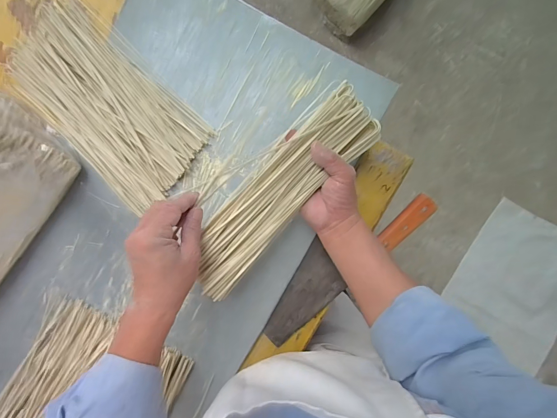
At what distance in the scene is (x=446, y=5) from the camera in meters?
1.19

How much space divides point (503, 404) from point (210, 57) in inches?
19.87

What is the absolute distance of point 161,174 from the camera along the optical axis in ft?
1.51

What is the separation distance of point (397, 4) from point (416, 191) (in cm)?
70.4

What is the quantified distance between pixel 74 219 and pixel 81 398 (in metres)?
0.28

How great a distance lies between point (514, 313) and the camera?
1265 millimetres

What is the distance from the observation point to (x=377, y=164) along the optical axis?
0.47 m

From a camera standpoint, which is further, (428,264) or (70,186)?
(428,264)

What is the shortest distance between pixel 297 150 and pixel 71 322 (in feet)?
1.36

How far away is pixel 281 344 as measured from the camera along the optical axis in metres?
0.48

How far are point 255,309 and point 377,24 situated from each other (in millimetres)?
1184

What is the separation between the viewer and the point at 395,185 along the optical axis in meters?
0.47

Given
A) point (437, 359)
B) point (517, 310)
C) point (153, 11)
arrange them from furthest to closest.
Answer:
1. point (517, 310)
2. point (153, 11)
3. point (437, 359)

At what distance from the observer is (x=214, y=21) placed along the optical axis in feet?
1.51

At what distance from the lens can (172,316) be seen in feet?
1.06

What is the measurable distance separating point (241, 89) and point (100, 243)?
31.3 cm

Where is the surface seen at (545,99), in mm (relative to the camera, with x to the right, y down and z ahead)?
(1069, -441, 1303)

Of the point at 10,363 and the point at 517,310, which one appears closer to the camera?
the point at 10,363

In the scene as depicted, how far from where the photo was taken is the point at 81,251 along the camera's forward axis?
48.4 centimetres

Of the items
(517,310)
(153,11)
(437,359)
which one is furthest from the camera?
(517,310)

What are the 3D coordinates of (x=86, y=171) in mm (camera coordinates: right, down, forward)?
(-284, -56, 471)

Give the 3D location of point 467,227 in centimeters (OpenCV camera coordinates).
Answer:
(75.5, 7.5, 129.9)

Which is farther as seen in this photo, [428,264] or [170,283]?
[428,264]
